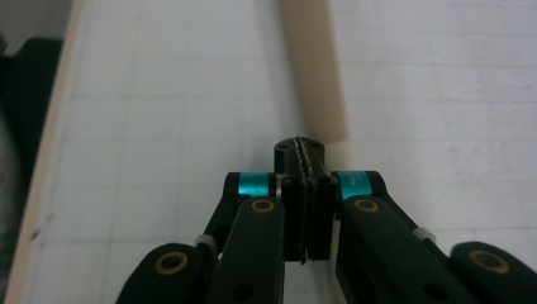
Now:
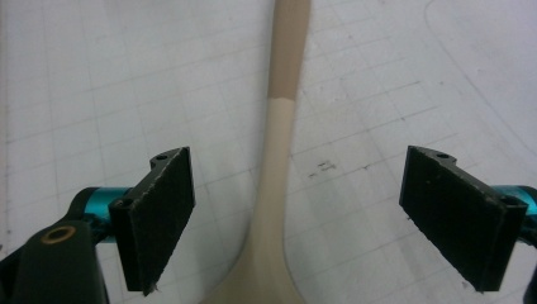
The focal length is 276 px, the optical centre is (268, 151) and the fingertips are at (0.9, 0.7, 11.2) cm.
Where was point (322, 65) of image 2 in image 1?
[482, 116]
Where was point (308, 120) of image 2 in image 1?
[450, 188]
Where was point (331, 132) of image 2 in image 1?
[477, 215]
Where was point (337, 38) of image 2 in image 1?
[509, 84]
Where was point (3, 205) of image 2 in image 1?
[49, 182]
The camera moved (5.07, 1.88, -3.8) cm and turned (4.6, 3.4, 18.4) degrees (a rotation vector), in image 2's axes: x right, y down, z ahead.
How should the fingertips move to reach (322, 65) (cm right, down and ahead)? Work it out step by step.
Match in image 1: (482, 116)
Lens distortion: small
With the camera's turn undone = (482, 116) rotated by (-4.6, -3.4, -18.4) degrees = (437, 80)
Disparity in x = 437 - 322 = 115 px
Pixels from centre = 437 - 268 = 169 px
Depth = (focal length × move right - pixels from centre × move ahead) / disparity = (276 × 5.07 - 169 × (-3.8)) / 115 = (1399.32 - (-642.2)) / 115 = 2041.52 / 115 = 17.8 cm
Right of the camera = (x - centre x) × depth / focal length = (322 - 268) × 17.8 / 276 = 3.5 cm
Down from the camera = (y - centre y) × depth / focal length = (65 - 151) × 17.8 / 276 = -5.5 cm
Offset = (right, down, depth) - fingertips = (3.5, -5.5, 17.8) - (0.9, 0.7, 11.2) = (2.6, -6.2, 6.6) cm
Between the fingers? no
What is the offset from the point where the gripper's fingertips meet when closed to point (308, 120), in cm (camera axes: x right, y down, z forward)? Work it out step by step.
Match in image 1: (450, 188)
Lens distortion: small
With the camera's turn undone = (450, 188) rotated by (-4.6, -3.4, -18.4) degrees = (434, 153)
Disparity in x = 434 - 308 = 126 px
Pixels from centre = 434 - 268 = 166 px
Depth = (focal length × move right - pixels from centre × move ahead) / disparity = (276 × 5.07 - 166 × (-3.8)) / 126 = (1399.32 - (-630.8)) / 126 = 2030.12 / 126 = 16.1 cm
Right of the camera = (x - centre x) × depth / focal length = (308 - 268) × 16.1 / 276 = 2.3 cm
Down from the camera = (y - centre y) × depth / focal length = (120 - 151) × 16.1 / 276 = -1.8 cm
Offset = (right, down, depth) - fingertips = (2.3, -1.8, 16.1) - (0.9, 0.7, 11.2) = (1.4, -2.5, 4.9) cm
Between the fingers? no
